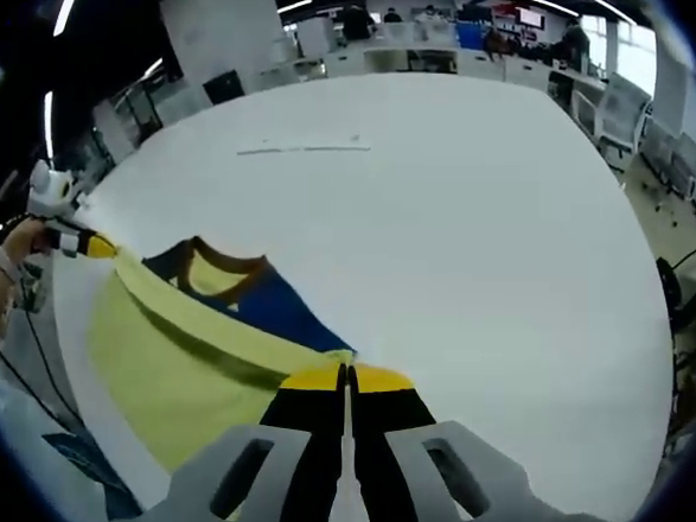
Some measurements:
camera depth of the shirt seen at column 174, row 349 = 18.7 cm
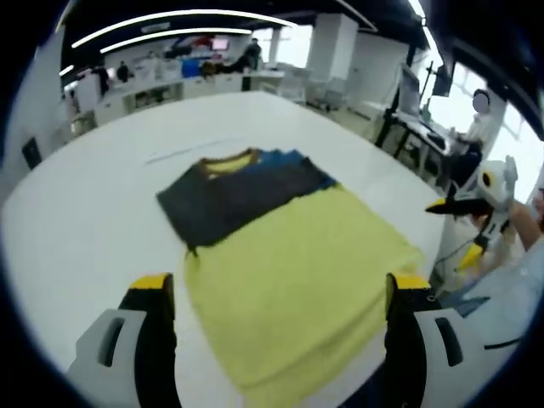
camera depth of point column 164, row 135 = 45.6 cm
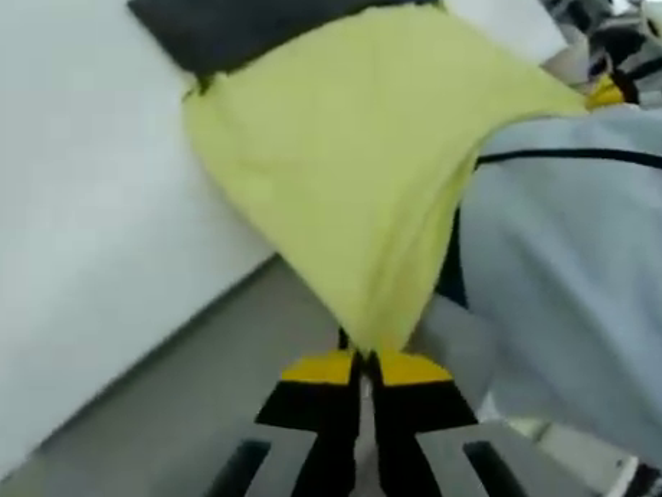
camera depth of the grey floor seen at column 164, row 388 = 20.3 cm
